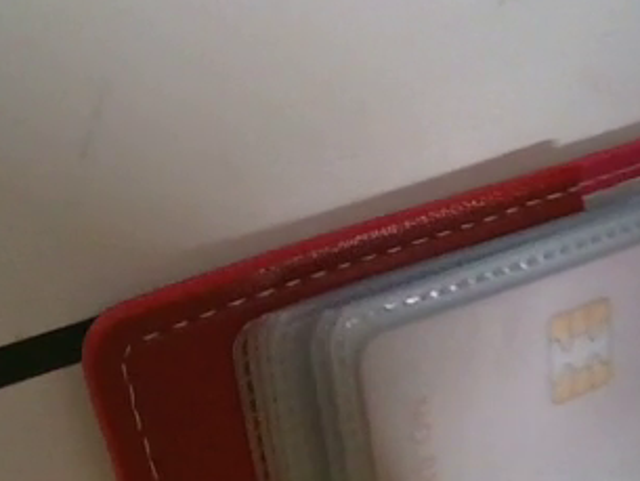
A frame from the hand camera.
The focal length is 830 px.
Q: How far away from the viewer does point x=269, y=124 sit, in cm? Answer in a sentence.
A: The distance from the camera to point x=269, y=124 is 8.1 cm.
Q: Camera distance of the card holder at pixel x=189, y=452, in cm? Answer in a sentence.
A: The card holder at pixel x=189, y=452 is at a depth of 8.3 cm.
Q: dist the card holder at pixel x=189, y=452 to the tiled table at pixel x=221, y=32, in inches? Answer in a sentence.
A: Between the card holder at pixel x=189, y=452 and the tiled table at pixel x=221, y=32, the distance is 1.6 in.
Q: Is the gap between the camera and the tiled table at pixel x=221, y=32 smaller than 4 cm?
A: No.
